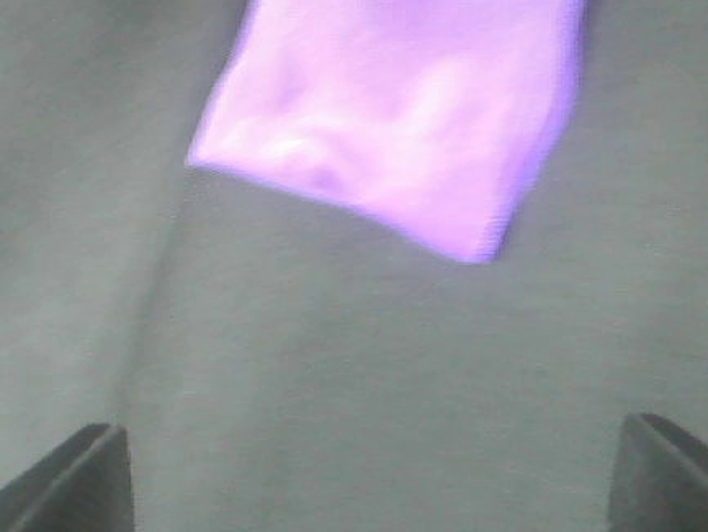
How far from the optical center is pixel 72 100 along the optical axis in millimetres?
524

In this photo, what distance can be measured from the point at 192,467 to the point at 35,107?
0.250 metres

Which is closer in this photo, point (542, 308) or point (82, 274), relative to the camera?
point (542, 308)

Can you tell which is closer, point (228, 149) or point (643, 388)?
point (643, 388)

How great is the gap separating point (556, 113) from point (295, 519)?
0.267 metres

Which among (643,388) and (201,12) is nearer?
(643,388)

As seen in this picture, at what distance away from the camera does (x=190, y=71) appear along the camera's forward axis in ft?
1.672

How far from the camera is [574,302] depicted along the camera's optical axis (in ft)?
1.438

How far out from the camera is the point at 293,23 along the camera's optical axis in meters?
0.486

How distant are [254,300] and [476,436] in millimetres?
148

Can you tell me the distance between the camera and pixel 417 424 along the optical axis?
1.464 ft

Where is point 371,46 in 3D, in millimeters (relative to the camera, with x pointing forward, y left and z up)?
(474, -10, 127)

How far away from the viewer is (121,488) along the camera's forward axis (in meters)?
0.116

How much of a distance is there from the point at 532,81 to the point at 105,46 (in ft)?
0.883

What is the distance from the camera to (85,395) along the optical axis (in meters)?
0.490

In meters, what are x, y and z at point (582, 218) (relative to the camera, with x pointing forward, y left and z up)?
(0.444, -0.125, 0.026)

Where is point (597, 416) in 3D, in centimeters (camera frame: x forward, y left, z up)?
(42.7, -12.7, -7.9)

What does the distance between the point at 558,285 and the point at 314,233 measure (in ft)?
0.463

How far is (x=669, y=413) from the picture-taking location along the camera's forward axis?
420 mm

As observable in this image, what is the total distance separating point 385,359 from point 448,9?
20.1 cm

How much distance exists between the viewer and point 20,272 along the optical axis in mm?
513
